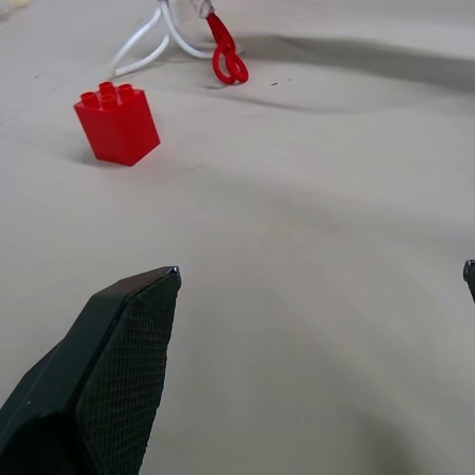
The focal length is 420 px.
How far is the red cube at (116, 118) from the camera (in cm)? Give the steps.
True span ~ 5.0 cm
Edges: (101, 83), (136, 161)
Span in the image = sqrt((136 - 101)**2 + (161 - 83)**2) = 85 px
Depth = focal length * true span / span in the image = 420 * 5.0 / 85 = 24.7 cm
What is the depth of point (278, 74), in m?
0.348
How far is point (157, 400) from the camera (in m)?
0.082
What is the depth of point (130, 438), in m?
0.070
